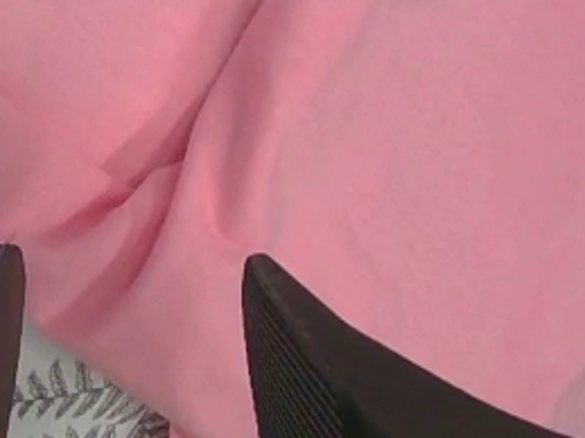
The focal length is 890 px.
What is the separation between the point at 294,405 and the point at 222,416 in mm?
126

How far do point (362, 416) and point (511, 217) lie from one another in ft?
0.617

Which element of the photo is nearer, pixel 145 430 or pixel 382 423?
pixel 382 423

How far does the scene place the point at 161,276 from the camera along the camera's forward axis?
0.199 metres

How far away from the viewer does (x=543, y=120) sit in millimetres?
255

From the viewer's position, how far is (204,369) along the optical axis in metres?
0.213

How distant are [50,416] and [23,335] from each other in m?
0.027

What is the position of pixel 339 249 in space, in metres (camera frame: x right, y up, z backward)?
(0.011, -0.007, -0.231)

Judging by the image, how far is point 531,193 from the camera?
0.863ft

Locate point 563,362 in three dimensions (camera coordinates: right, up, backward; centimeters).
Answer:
(8.1, -4.3, -29.1)

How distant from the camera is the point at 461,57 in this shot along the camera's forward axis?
0.760ft

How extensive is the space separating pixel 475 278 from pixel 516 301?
0.019 metres

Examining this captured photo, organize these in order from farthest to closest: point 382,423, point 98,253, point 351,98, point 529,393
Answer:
point 529,393
point 351,98
point 98,253
point 382,423

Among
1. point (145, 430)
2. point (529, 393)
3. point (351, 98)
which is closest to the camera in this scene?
point (351, 98)

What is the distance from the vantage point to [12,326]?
0.446 feet

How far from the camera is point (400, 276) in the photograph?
24.6cm

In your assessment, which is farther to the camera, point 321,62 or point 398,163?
point 398,163

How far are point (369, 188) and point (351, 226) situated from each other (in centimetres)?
1.1

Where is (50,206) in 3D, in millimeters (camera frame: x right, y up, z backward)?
(-54, 3, -194)

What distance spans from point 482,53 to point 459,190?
0.037 metres

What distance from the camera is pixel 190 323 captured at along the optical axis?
20.7 cm

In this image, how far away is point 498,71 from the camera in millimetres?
240
